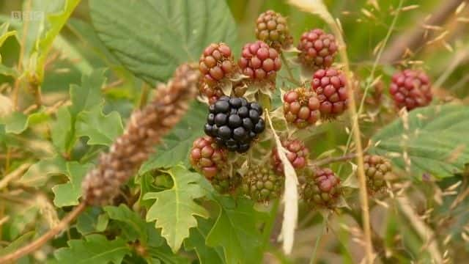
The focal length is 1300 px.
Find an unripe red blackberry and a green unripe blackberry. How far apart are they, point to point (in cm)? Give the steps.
Unripe red blackberry: at (330, 92), depth ≈ 41.1 cm
Green unripe blackberry: at (322, 188), depth ≈ 41.1 cm
Gap in the image plane ≈ 3.1 cm
Depth gap = 41.1 - 41.1 = 0.0 cm
Distance = sqrt(gap in the image plane^2 + depth gap^2) = sqrt(3.1^2 + 0.0^2) = 3.1 cm
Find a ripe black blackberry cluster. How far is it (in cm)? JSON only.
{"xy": [234, 122], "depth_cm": 39.7}
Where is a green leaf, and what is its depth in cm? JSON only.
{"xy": [176, 207], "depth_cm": 40.5}
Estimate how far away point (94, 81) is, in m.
0.458
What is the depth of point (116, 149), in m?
0.345
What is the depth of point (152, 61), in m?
0.466
